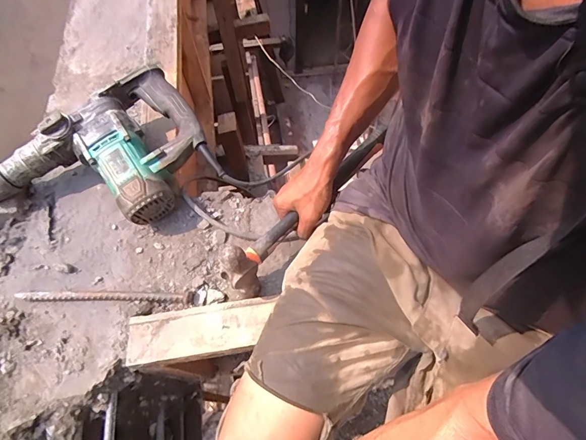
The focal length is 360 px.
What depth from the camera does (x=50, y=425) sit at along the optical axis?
496 mm

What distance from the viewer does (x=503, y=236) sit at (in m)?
0.267

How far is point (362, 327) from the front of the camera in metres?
0.426

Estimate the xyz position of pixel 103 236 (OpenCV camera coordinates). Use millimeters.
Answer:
(-321, 29, 616)

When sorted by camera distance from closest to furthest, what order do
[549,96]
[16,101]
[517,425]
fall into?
[549,96] → [517,425] → [16,101]

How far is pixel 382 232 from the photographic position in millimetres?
441

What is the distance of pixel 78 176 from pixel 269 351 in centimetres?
49.8

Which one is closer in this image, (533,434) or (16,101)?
(533,434)

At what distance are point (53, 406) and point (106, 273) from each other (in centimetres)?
19.1

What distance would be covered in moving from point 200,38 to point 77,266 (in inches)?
38.90

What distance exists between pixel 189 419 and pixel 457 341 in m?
0.635

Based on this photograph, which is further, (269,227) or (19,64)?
(19,64)

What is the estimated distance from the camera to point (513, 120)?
22.7 cm

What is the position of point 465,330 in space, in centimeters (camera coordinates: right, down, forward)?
(18.4, 11.8, 39.1)

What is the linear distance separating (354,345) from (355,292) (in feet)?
0.198

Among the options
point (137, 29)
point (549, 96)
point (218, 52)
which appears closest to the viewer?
point (549, 96)

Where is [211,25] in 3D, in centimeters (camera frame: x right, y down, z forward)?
(-31.4, -74.4, 139.7)

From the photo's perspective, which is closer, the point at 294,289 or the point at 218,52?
the point at 294,289

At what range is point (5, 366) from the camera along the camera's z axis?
514 millimetres

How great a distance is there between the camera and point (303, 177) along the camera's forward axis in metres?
0.511

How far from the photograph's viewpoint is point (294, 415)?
1.320 ft

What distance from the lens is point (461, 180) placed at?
29.1 cm

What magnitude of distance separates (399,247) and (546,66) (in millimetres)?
267
